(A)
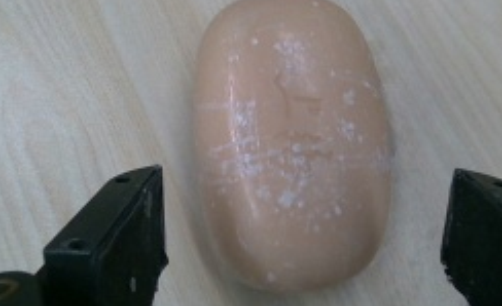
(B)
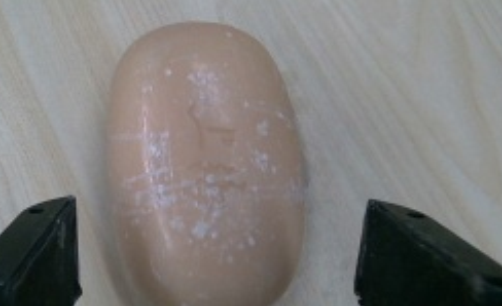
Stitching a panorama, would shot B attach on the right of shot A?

Yes

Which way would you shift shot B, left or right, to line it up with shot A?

Right

